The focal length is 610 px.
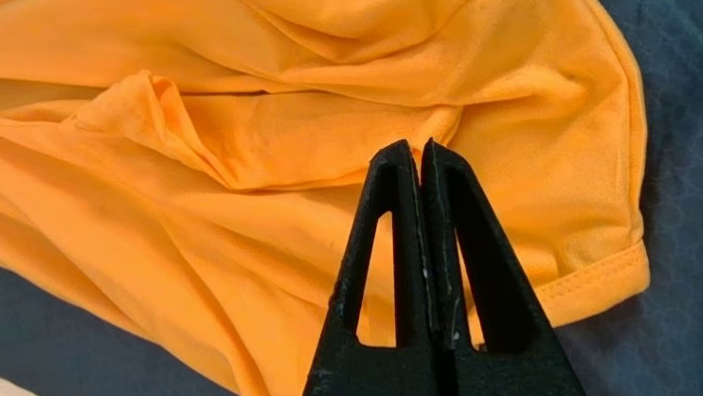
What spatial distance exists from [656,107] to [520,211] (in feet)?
0.186

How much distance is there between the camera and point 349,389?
0.081 m

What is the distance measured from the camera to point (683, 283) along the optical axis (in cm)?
19.1

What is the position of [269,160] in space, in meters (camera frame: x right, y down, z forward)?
(-0.033, -0.015, 0.247)

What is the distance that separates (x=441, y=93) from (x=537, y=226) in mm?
56

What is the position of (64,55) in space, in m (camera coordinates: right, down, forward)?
(-0.133, -0.066, 0.282)

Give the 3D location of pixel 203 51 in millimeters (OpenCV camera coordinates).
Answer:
(-62, -61, 254)

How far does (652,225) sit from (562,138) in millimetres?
40

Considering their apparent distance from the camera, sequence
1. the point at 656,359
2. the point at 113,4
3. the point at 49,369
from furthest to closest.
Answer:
1. the point at 49,369
2. the point at 113,4
3. the point at 656,359

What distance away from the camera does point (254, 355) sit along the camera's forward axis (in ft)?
0.807

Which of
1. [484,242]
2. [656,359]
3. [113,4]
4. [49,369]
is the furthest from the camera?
[49,369]

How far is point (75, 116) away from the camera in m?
0.271

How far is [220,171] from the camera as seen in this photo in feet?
0.821

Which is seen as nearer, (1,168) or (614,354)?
(614,354)

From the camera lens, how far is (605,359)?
199 mm

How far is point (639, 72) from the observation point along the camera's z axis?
0.631 ft

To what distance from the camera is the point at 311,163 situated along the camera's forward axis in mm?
239

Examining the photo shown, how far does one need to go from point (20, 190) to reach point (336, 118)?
0.158 m

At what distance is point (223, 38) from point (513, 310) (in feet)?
0.624

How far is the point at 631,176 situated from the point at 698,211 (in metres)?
0.025

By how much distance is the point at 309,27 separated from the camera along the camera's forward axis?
0.226 metres

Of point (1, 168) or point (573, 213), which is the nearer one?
point (573, 213)
